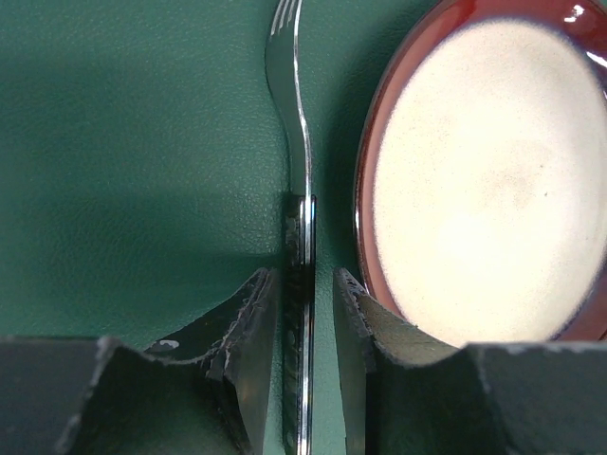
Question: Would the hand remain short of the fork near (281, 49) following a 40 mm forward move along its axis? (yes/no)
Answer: Yes.

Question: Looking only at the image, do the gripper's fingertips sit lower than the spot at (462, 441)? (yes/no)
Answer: No.

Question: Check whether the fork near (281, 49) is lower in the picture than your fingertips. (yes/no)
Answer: No.

